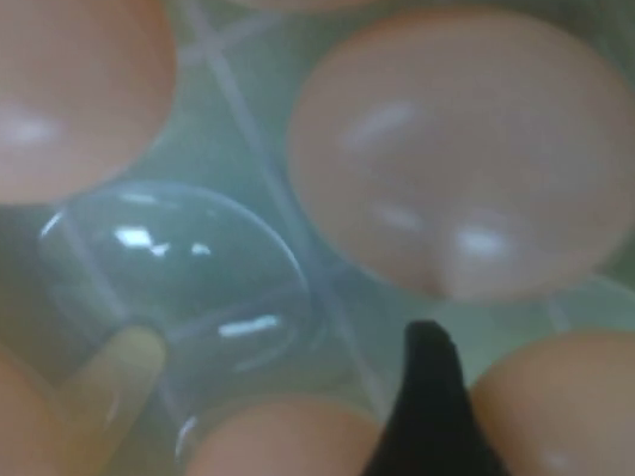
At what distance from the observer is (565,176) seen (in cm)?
12.0

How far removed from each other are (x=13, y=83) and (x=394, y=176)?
0.206ft

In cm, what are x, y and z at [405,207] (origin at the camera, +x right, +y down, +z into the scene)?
(1.5, -0.5, 12.3)

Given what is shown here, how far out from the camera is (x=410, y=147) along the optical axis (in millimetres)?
120

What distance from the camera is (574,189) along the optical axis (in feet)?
0.395

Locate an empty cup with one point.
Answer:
[184,279]

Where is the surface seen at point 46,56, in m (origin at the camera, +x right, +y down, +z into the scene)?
(-0.043, -0.029, 0.116)

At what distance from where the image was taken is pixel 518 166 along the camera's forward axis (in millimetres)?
119

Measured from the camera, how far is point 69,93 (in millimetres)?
119

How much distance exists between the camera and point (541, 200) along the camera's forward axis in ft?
0.395

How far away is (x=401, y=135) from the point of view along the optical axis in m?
0.121

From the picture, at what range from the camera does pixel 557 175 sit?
11.9 cm
